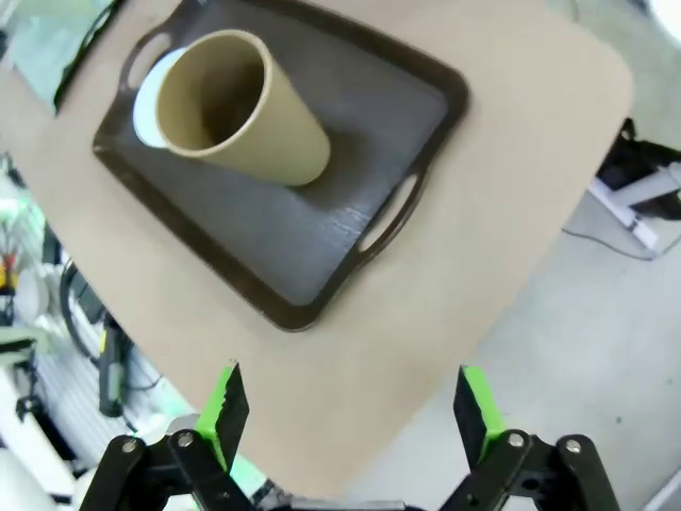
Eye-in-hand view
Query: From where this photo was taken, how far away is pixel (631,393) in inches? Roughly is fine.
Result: approx. 41 in
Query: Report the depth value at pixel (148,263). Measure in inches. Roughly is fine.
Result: approx. 17 in
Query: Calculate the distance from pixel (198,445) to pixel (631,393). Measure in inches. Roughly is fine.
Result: approx. 59 in
